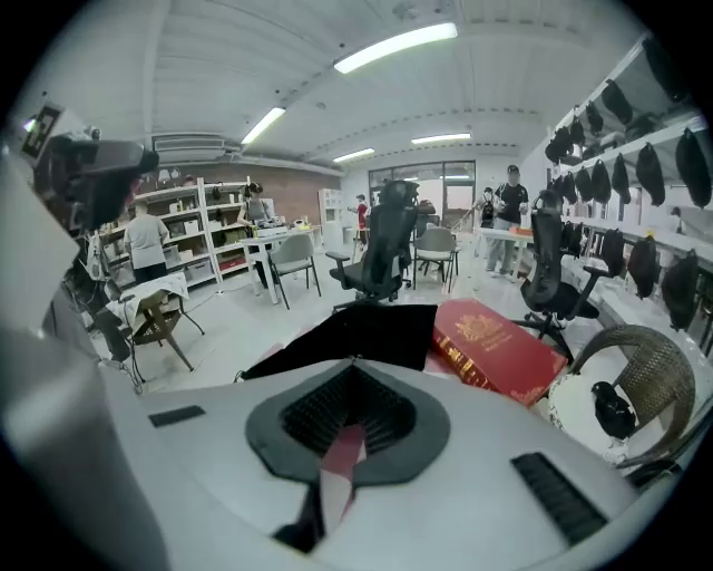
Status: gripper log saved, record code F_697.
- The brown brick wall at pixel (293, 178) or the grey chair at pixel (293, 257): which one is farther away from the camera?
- the brown brick wall
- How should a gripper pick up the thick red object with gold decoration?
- Grip it firmly across its thickness and keep it level
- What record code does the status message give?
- F_697
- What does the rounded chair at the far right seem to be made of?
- Woven wicker or rattan
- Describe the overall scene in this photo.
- A wide fisheye view shows a bright workshop-like room with white floors, strip lights, shelves and several chairs. A few people stand around the room, and rows of dark items hang from racks on the right. In the foreground, parts of a gripper device are seen near a black cloth and a large red book-like object.
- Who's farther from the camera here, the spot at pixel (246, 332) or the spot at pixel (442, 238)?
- the spot at pixel (442, 238)
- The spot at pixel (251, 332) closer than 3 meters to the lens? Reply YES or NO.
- YES
